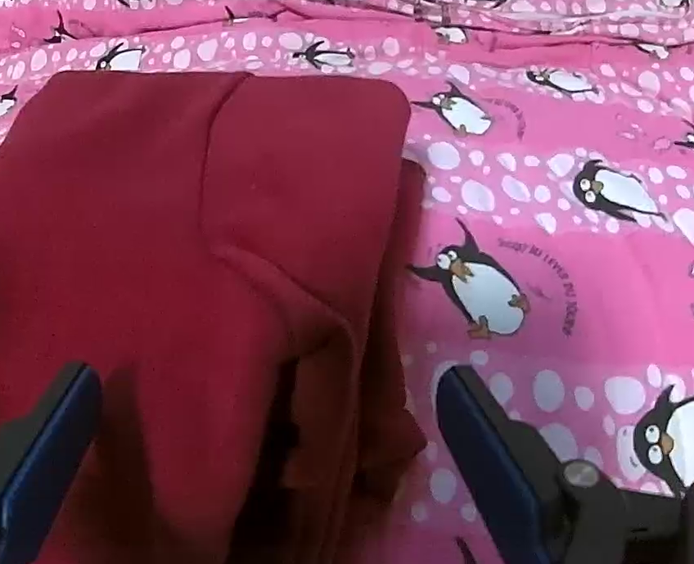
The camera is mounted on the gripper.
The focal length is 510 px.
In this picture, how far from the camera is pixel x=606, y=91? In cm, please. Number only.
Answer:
32.4
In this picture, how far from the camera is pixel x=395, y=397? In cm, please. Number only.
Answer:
16.9
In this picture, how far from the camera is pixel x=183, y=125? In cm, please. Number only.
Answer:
18.7
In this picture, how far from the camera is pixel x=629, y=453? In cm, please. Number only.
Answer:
15.9
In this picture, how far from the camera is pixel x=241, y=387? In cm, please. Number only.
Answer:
11.8
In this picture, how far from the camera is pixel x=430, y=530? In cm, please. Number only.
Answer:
15.4
